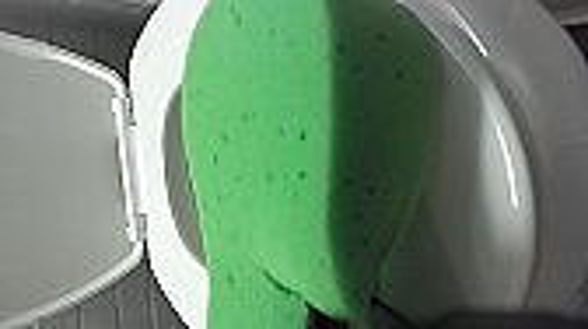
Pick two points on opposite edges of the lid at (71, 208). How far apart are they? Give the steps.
Real span ≈ 32.9 cm
Endpoints: (71, 54), (71, 302)
Span in pixels = 302 - 54 = 248 px
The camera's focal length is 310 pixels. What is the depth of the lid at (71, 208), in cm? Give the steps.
Distance = focal length · real span / span in pixels = 310 · 32.9 / 248 = 41.1 cm
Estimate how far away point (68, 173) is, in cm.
40.7
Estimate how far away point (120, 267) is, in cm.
43.2
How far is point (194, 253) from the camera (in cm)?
36.2
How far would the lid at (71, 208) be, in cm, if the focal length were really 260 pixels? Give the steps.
Distance = focal length · real span / span in pixels = 260 · 32.9 / 248 = 34.5 cm
